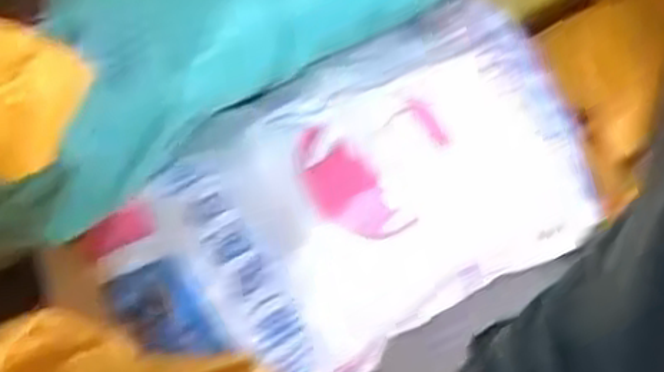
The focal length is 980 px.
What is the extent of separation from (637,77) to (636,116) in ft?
0.185

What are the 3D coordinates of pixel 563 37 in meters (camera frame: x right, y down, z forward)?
(0.339, -0.217, 1.447)

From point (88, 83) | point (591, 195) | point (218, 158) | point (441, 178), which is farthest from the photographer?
point (591, 195)

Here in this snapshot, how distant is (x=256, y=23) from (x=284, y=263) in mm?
268

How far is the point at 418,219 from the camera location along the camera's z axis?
1.215 metres

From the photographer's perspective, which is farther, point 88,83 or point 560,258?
point 560,258

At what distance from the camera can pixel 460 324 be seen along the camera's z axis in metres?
1.342

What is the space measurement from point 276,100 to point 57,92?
310mm

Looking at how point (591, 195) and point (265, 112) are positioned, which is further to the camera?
point (591, 195)

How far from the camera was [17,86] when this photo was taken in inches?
35.48

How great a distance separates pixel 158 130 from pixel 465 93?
1.397ft

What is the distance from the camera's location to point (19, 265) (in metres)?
1.111

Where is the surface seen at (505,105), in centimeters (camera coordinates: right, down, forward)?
(22.9, -10.7, 129.8)

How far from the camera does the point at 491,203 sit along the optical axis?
1286 millimetres

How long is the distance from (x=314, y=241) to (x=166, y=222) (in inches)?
6.44

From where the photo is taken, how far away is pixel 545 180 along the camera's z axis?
1338 millimetres

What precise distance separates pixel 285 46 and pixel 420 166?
0.719 ft

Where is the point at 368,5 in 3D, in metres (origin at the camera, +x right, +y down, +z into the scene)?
(0.045, -0.225, 1.227)

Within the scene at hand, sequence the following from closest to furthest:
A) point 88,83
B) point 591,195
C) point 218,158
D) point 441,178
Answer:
point 88,83 < point 218,158 < point 441,178 < point 591,195

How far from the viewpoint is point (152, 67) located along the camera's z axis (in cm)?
100.0

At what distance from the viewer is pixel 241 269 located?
1.065 m

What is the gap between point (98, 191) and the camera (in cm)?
102.9
